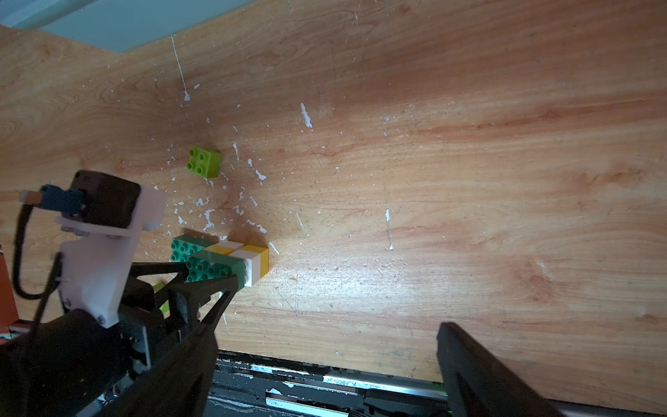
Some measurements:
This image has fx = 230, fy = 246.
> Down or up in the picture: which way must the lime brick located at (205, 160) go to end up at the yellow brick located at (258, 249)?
down
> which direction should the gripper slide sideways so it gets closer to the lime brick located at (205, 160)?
left
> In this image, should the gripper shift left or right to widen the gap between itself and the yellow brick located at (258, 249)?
right
